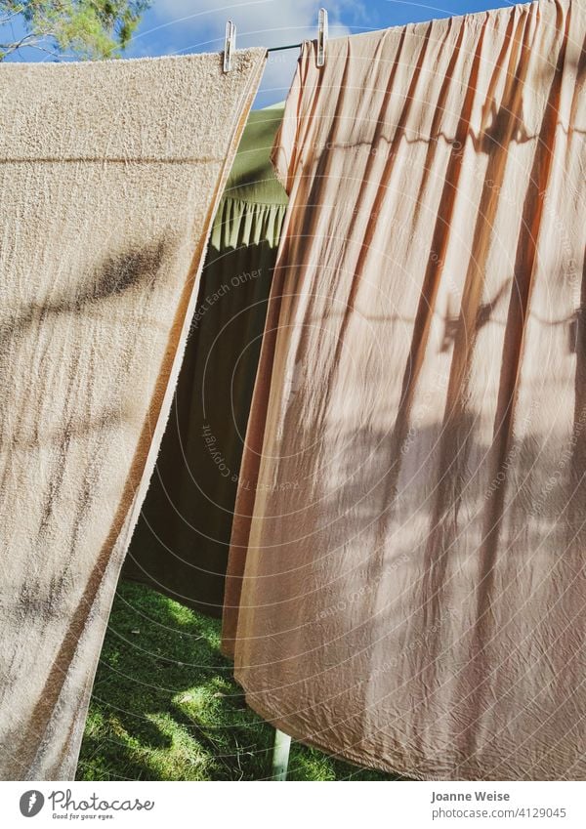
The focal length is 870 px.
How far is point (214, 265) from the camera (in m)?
1.537
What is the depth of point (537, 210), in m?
1.062
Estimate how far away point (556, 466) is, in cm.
102.6
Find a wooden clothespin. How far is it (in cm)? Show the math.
Location: (321, 37)
Endpoints: (319, 65), (323, 9)
Span in the image = √((323 − 319)² + (65 − 9)²) = 56 px
True span ≈ 7.5 cm
Depth = focal length × true span ÷ span in the image = 870 × 7.5 ÷ 56 = 116.5 cm
